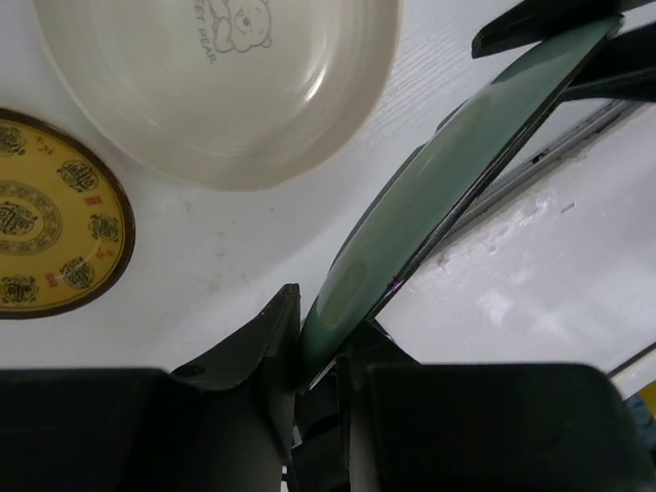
Depth-wise, how much farther is the spot at pixel (632, 336) than the spot at pixel (488, 105)?
A: 24.6 centimeters
B: 11.2 centimeters
C: 5.1 centimeters
D: 53.9 centimeters
Answer: D
The spot at pixel (636, 106) or the spot at pixel (611, 284), which one's closer?
A: the spot at pixel (611, 284)
B: the spot at pixel (636, 106)
Answer: B
Give the depth of the spot at pixel (421, 324) relative to the camera.
A: 11.8 centimeters
B: 18.5 centimeters
C: 28.7 centimeters
D: 44.8 centimeters
Answer: D
Does the spot at pixel (448, 240) lie beyond 20 centimeters of the camera?
A: Yes
B: No
Answer: A
How far does the spot at pixel (622, 295) lie from the point of view of this shot?
A: 95.4 centimeters
B: 55.9 centimeters
Answer: B
